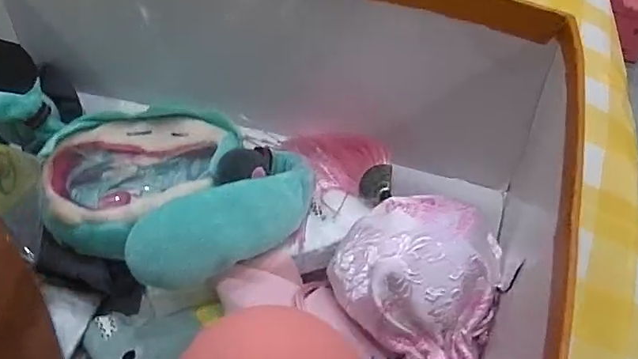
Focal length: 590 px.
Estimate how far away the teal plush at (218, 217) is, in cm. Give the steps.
Actual size ≈ 2.7 cm
Opposite edges: (205, 190), (241, 261)
Size in pixels = √((241 - 205)² + (261 - 190)²) = 80 px
Distance = focal length × actual size / size in pixels = 590 × 2.7 / 80 = 19.9 cm
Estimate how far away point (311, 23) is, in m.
0.23
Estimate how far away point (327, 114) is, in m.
0.27
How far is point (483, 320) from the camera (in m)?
0.20
